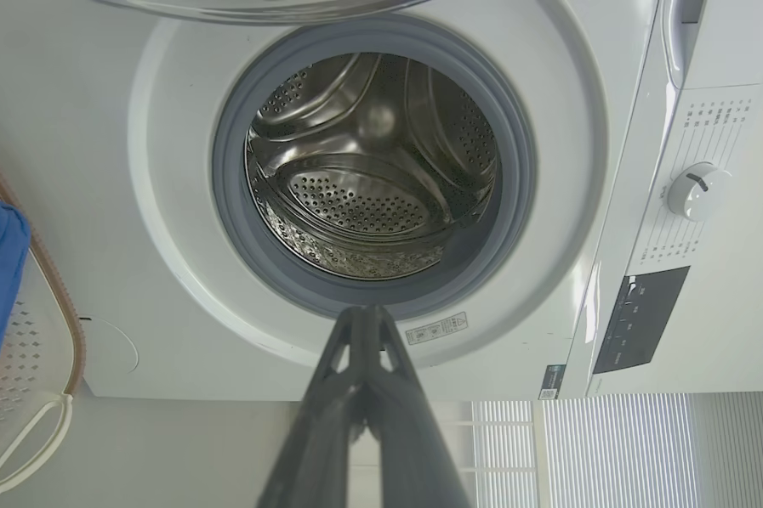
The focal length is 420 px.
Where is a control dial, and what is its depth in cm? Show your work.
Position in the image: (695, 194)
Edges: (684, 217), (708, 163)
Apparent size = √((708 - 684)² + (217 - 163)²) = 59 px
Real size ≈ 5.6 cm
Distance = focal length × real size / apparent size = 420 × 5.6 / 59 = 39.9 cm
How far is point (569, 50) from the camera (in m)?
0.357
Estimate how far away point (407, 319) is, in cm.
54.6
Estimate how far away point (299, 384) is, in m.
0.595
